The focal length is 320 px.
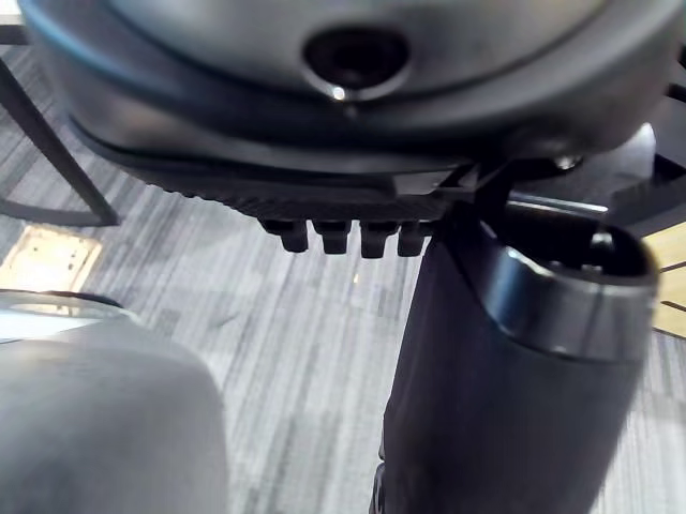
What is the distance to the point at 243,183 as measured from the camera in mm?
60

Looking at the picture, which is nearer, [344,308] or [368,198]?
[368,198]

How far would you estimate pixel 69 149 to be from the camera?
634 millimetres

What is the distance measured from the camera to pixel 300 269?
0.67 metres

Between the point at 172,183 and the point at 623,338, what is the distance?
0.08 m

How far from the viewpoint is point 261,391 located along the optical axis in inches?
23.09

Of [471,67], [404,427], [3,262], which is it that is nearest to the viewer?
[471,67]

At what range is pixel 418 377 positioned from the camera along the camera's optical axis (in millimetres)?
63

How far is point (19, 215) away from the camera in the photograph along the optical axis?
1.924 ft

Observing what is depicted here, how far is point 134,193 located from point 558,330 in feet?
2.56

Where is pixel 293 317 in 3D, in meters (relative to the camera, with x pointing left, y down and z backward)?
(0.128, 0.086, -0.640)

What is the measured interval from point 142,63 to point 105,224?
2.417 feet

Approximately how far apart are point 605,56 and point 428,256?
0.04m

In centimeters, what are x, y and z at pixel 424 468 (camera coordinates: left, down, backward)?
(-1.3, 3.7, -6.1)

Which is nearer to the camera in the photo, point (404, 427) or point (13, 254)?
point (404, 427)

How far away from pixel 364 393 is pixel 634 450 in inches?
27.88

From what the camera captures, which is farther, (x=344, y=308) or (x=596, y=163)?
(x=344, y=308)

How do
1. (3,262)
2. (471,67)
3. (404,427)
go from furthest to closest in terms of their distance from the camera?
(3,262) → (404,427) → (471,67)

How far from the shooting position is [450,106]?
0.04 meters

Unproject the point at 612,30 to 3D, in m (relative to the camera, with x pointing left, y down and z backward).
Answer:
(-0.030, -0.029, -0.036)

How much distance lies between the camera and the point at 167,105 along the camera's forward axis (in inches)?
1.77

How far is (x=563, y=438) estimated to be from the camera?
0.149 feet

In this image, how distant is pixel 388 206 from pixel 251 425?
602 millimetres
